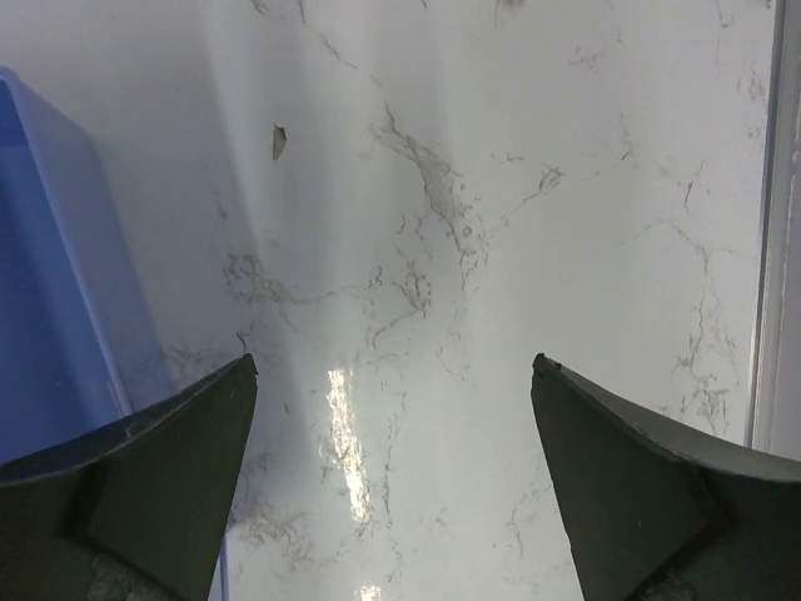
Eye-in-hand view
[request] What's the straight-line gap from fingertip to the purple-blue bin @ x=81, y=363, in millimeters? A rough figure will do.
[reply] 116 mm.
